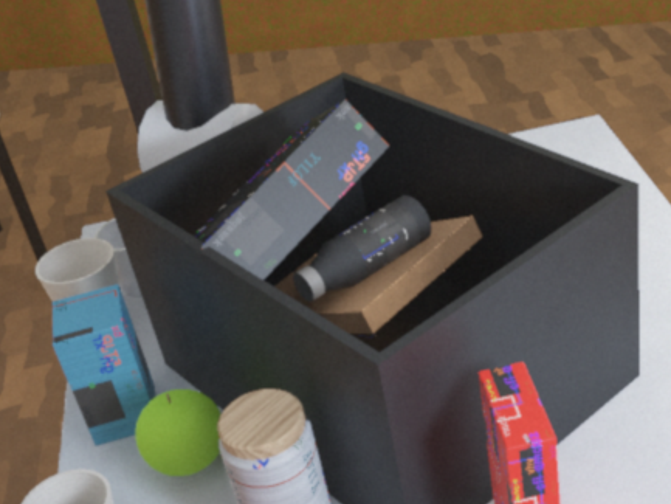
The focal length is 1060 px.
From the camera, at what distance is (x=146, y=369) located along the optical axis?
1096 millimetres

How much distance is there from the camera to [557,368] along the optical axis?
0.913 meters

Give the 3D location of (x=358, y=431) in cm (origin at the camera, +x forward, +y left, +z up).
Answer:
(84.2, -1.9, -14.3)

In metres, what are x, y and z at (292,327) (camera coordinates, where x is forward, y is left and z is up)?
(0.846, 0.034, -0.060)

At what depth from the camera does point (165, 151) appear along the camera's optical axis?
3.856ft

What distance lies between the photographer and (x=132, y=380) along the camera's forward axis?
1037 mm

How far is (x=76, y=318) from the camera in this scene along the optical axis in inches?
40.26

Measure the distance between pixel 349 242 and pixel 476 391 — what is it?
0.669 ft

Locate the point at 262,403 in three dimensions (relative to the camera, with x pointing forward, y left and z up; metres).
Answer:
(0.869, 0.059, -0.124)

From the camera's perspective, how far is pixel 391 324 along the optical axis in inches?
44.98

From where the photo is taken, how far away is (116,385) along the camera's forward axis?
3.399 feet

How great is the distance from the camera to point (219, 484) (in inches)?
39.23

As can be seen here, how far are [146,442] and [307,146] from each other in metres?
0.306

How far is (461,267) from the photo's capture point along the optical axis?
3.790 feet
